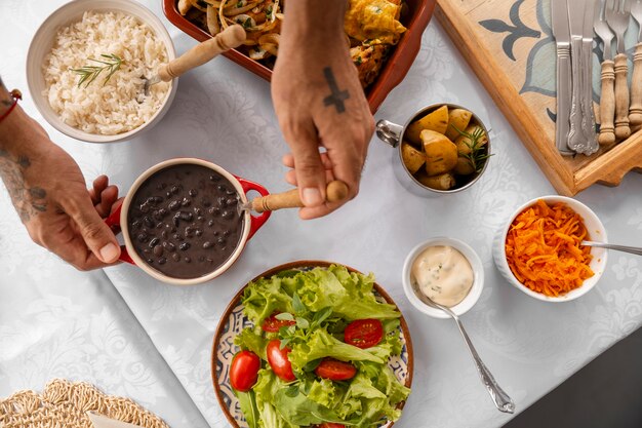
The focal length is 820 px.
Quick one: is the white ceramic bowl at (593,236) under 5 cm wide?
A: Yes B: No
-> B: No
How far back from the lens is the white ceramic bowl at (593,236)?
A: 43.5 cm B: 11.7 cm C: 22.6 cm D: 83.9 cm
-> D: 83.9 cm
gripper aperture needed for the stainless steel pot?
A: 9.5 cm B: 2.8 cm C: 5.2 cm
-> A: 9.5 cm
What's the distance to the wooden spoon in rice at (198,55) from the camera position?
A: 33.7 cm B: 50.2 cm C: 22.6 cm D: 74.8 cm
-> D: 74.8 cm
I'm curious how wide the shredded carrot bowl at (551,248) is.
A: 11.1 cm B: 5.5 cm C: 2.8 cm
-> A: 11.1 cm
Quick check: how far is the shredded carrot bowl at (551,248) from the stainless steel pot at (398,165)?
A: 5.3 cm B: 7.9 cm C: 17.7 cm D: 11.8 cm
-> C: 17.7 cm
